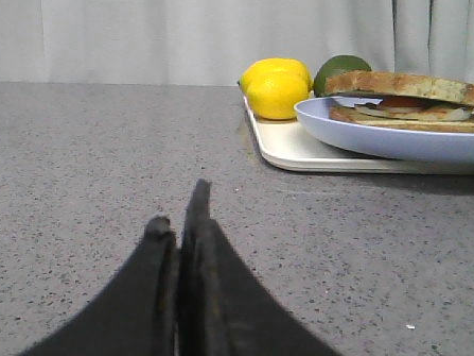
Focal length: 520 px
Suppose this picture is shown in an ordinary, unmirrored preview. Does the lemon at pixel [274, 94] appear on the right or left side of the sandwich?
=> Left.
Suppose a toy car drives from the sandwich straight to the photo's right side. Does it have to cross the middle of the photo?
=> No.
